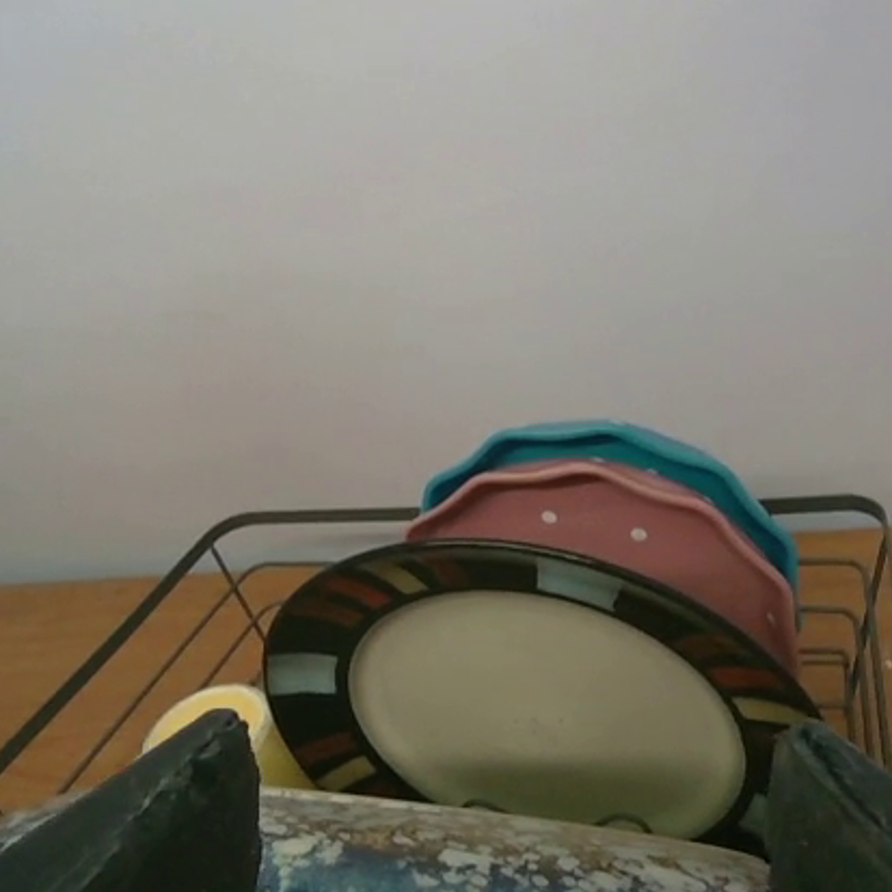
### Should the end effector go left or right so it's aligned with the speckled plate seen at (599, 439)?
The speckled plate seen at (599, 439)? right.

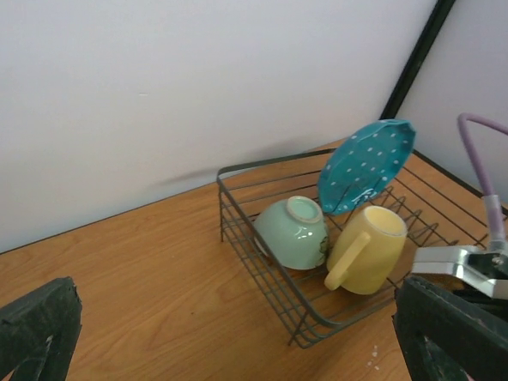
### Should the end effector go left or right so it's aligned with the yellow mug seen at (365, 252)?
The yellow mug seen at (365, 252)? right.

